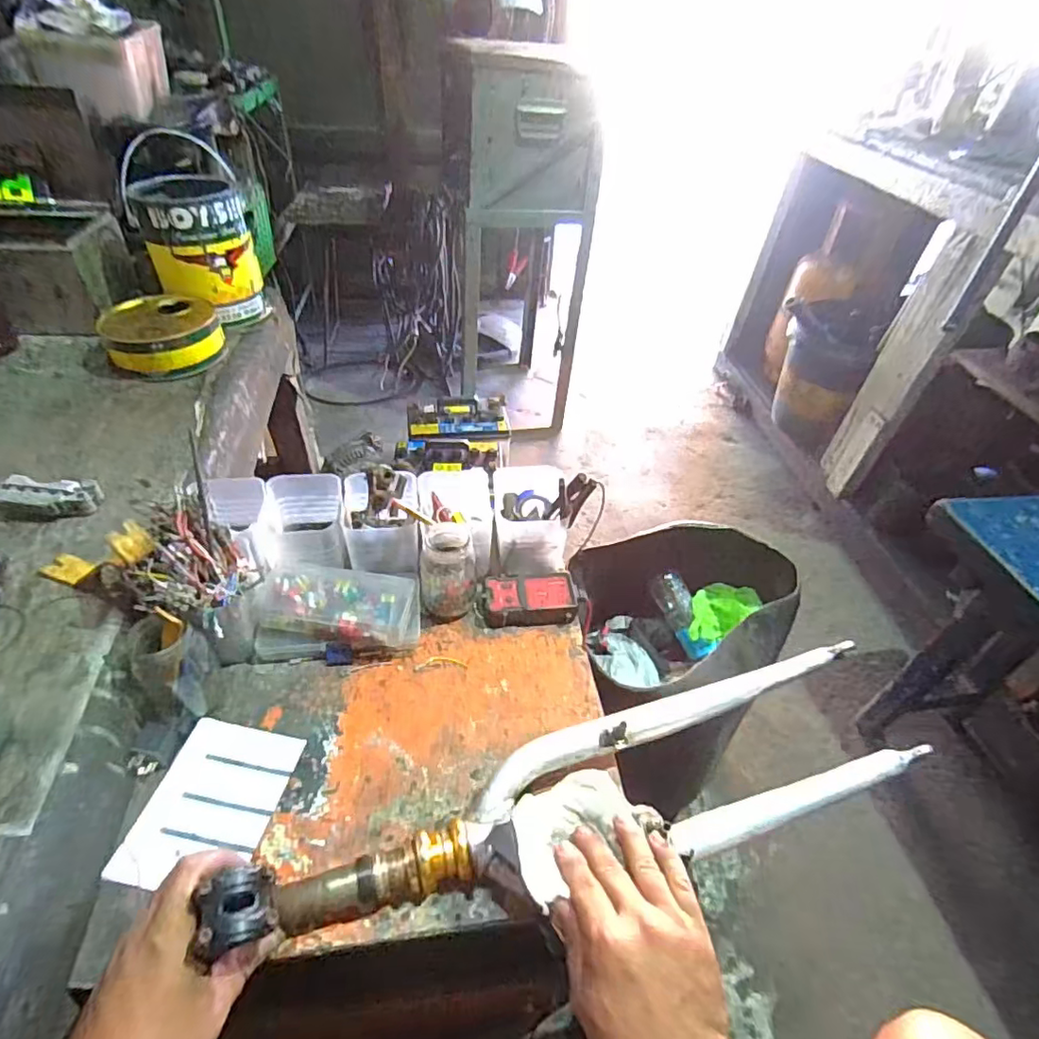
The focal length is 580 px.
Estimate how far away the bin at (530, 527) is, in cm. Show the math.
Edge pixels: (530, 466), (530, 575)
Real size: about 14.1 cm
Size in the image = 575 - 466 = 109 px
Depth = focal length * real size / size in the image = 580 * 14.1 / 109 = 75.0 cm
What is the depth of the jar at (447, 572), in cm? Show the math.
Edge pixels: (443, 522), (448, 622)
Real size: about 11.5 cm
Size in the image = sqrt((448 - 443)^2 + (622 - 522)^2) = 100 px
Depth = focal length * real size / size in the image = 580 * 11.5 / 100 = 66.7 cm
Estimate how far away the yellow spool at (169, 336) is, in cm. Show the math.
Edge pixels: (100, 344), (223, 328)
Real size: about 19.2 cm
Size in the image = sqrt((223 - 100)^2 + (344 - 328)^2) = 124 px
Depth = focal length * real size / size in the image = 580 * 19.2 / 124 = 89.8 cm
